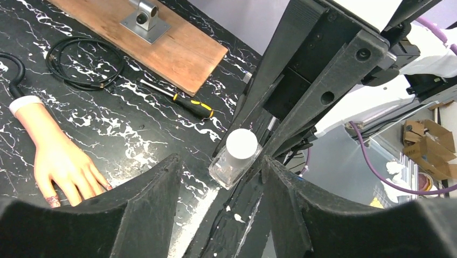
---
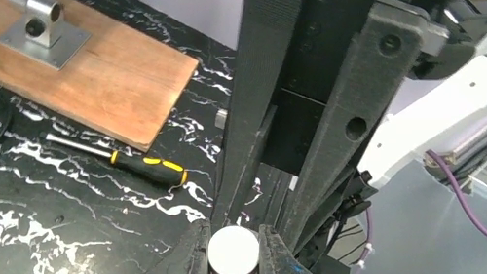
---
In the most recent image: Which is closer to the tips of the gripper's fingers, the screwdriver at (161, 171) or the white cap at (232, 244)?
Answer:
the white cap
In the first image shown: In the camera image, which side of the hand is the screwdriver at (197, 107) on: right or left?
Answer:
left
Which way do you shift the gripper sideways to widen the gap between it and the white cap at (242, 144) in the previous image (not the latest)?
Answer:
left
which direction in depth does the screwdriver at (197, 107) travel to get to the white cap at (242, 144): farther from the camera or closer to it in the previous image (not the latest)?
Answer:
closer
